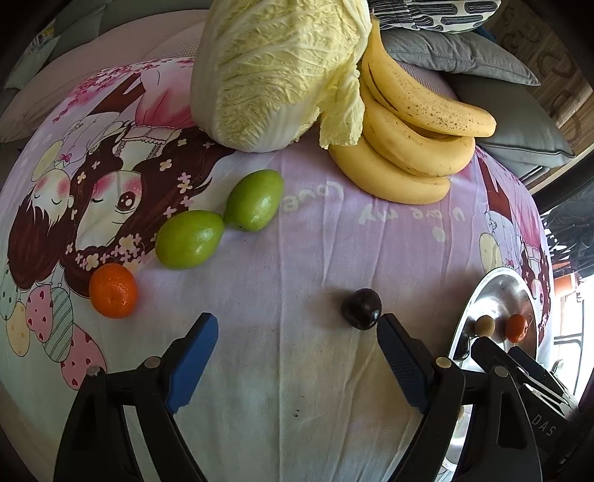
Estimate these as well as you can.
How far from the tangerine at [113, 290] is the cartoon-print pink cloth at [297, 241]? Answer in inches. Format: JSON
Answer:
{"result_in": 5.7}
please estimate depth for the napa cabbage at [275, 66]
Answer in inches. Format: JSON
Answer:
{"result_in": 3.5}
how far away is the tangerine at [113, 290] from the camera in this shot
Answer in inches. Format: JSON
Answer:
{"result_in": 4.6}
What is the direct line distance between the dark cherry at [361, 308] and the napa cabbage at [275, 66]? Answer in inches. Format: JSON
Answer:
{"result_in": 6.4}
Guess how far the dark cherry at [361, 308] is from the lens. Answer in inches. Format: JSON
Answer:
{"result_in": 6.1}
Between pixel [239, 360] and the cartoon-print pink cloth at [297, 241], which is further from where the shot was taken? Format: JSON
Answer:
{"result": "cartoon-print pink cloth at [297, 241]"}
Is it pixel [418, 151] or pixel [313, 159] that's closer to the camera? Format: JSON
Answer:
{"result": "pixel [418, 151]"}
